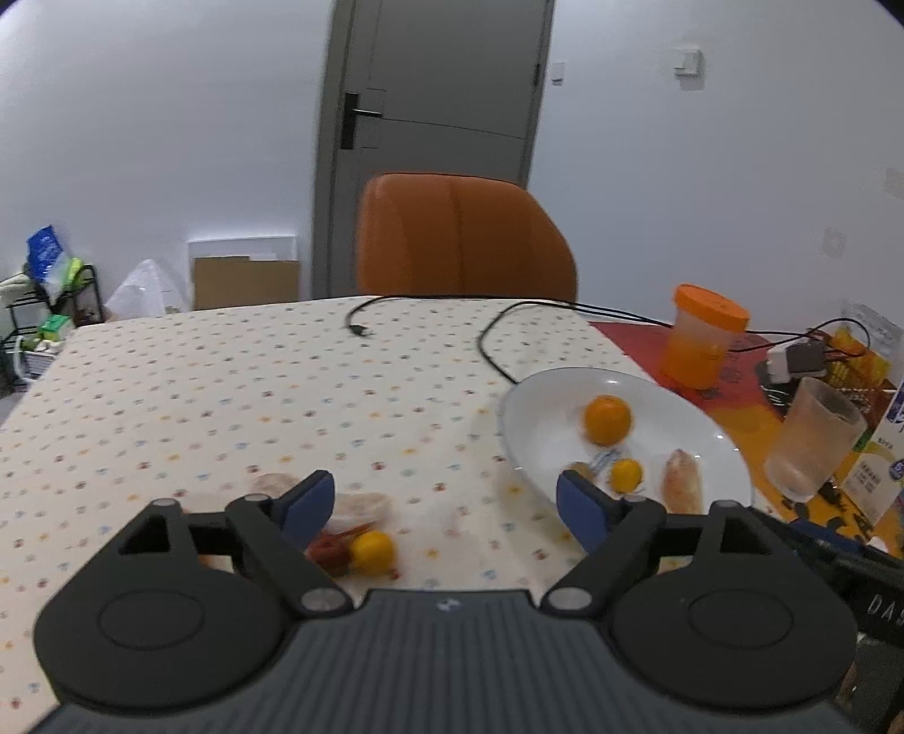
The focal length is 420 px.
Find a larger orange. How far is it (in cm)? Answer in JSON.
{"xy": [607, 416], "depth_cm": 32.2}
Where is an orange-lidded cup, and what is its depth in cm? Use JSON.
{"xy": [711, 319], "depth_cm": 41.0}
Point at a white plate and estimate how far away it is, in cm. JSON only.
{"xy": [541, 419], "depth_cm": 33.0}
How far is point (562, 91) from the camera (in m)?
1.328
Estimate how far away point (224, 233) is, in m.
1.436
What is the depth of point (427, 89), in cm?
136.1
